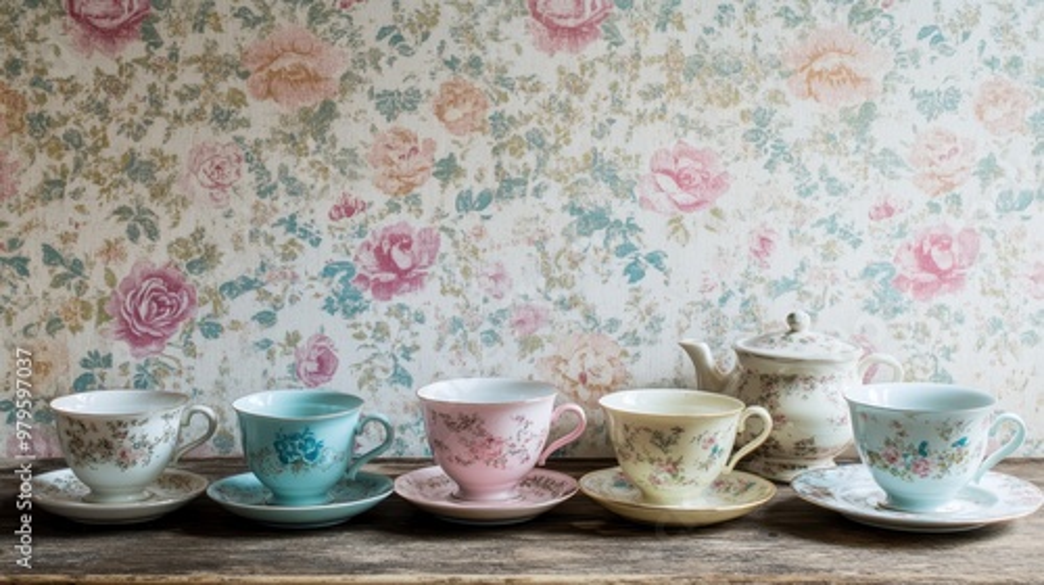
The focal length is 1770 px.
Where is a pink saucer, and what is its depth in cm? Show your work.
Location: (485, 512)
Opposite edges: (395, 492), (568, 498)
Apparent size = √((568 - 395)² + (498 - 492)²) = 173 px
Actual size ≈ 13.3 cm
Distance = focal length × actual size / apparent size = 1770 × 13.3 / 173 = 136.1 cm
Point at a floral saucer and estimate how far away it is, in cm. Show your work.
Location: (702, 515)
Opposite edges: (581, 489), (771, 498)
Apparent size = √((771 - 581)² + (498 - 489)²) = 190 px
Actual size ≈ 14.3 cm
Distance = focal length × actual size / apparent size = 1770 × 14.3 / 190 = 133.2 cm
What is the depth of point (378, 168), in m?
1.474
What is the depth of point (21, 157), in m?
1.466
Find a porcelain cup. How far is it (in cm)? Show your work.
Location: (928, 439)
Opposite edges: (855, 435), (1022, 443)
Apparent size = √((1022 - 855)² + (443 - 435)²) = 167 px
Actual size ≈ 12.1 cm
Distance = focal length × actual size / apparent size = 1770 × 12.1 / 167 = 128.2 cm
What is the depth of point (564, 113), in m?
1.477
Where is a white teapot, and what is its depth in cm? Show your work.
Location: (792, 393)
Opposite edges: (685, 339), (850, 425)
Apparent size = √((850 - 685)² + (425 - 339)²) = 186 px
Actual size ≈ 14.7 cm
Distance = focal length × actual size / apparent size = 1770 × 14.7 / 186 = 139.9 cm
